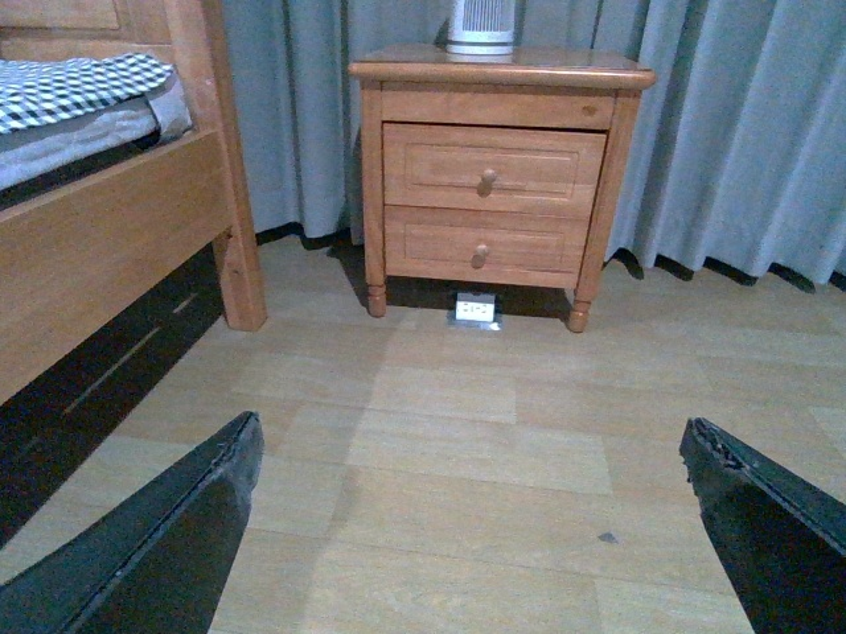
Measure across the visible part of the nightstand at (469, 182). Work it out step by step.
Real size ≈ 43.5 cm
Edge pixels: (363, 174), (617, 194)
Apparent size = √((617 − 363)² + (194 − 174)²) = 255 px
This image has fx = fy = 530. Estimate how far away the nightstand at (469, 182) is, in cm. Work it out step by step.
Depth = focal length × real size ÷ apparent size = 530 × 43.5 ÷ 255 = 90.4 cm
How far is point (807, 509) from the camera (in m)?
0.07
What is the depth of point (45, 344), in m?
0.56
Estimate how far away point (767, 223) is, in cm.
114.2
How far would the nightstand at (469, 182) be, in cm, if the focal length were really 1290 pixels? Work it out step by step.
Depth = focal length × real size ÷ apparent size = 1290 × 43.5 ÷ 255 = 220.1 cm
